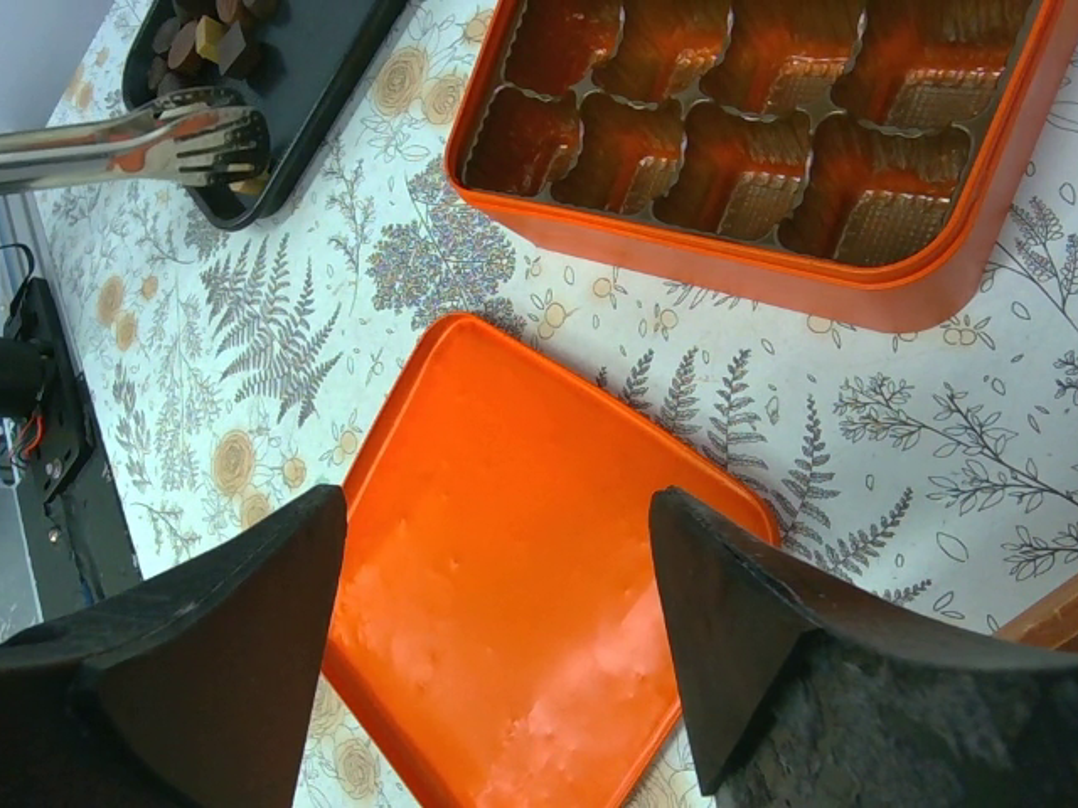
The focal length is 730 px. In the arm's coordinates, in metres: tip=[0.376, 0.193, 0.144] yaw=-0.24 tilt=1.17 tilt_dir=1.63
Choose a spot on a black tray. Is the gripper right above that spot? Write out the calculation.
Black tray: at (322, 37)
Going straight down, the gripper lands at: (720, 527)
Error right in the picture ≈ -0.224 m
Error up in the picture ≈ 0.301 m
Picture right, in the arm's axes = (cos(yaw), sin(yaw)) = (cos(-0.24), sin(-0.24)) = (0.971, -0.238)
Picture up, in the arm's axes = (-sin(yaw), cos(yaw)) = (0.238, 0.971)
Move = error right × picture right + error up × picture up = -0.224 × (0.971, -0.238) + 0.301 × (0.238, 0.971) = (-0.146, 0.346) m
New position = tip + move = (0.376, 0.193) + (-0.146, 0.346) = (0.230, 0.539) m
Length of the move = √((-0.146)² + 0.346²) = 0.376 m
Lined up (within 0.02 m)? 0.376 ≥ 0.02, so no
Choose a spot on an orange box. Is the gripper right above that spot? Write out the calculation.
Orange box: at (893, 236)
Going straight down, the gripper lands at: (720, 527)
Error right in the picture ≈ 0.066 m
Error up in the picture ≈ 0.091 m
Picture right, in the arm's axes = (cos(yaw), sin(yaw)) = (cos(-0.24), sin(-0.24)) = (0.971, -0.238)
Picture up, in the arm's axes = (-sin(yaw), cos(yaw)) = (0.238, 0.971)
Move = error right × picture right + error up × picture up = 0.066 × (0.971, -0.238) + 0.091 × (0.238, 0.971) = (0.086, 0.073) m
New position = tip + move = (0.376, 0.193) + (0.086, 0.073) = (0.462, 0.266) m
Length of the move = √(0.086² + 0.073²) = 0.113 m
Lined up (within 0.02 m)? 0.113 ≥ 0.02, so no
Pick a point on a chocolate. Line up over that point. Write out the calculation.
Chocolate: at (238, 51)
Going straight down, the gripper lands at: (720, 527)
Error right in the picture ≈ -0.284 m
Error up in the picture ≈ 0.308 m
Picture right, in the arm's axes = (cos(yaw), sin(yaw)) = (cos(-0.24), sin(-0.24)) = (0.971, -0.238)
Picture up, in the arm's axes = (-sin(yaw), cos(yaw)) = (0.238, 0.971)
Move = error right × picture right + error up × picture up = -0.284 × (0.971, -0.238) + 0.308 × (0.238, 0.971) = (-0.202, 0.367) m
New position = tip + move = (0.376, 0.193) + (-0.202, 0.367) = (0.174, 0.560) m
Length of the move = √((-0.202)² + 0.367²) = 0.419 m
Lined up already (within 0.02 m)? 0.419 ≥ 0.02, so no
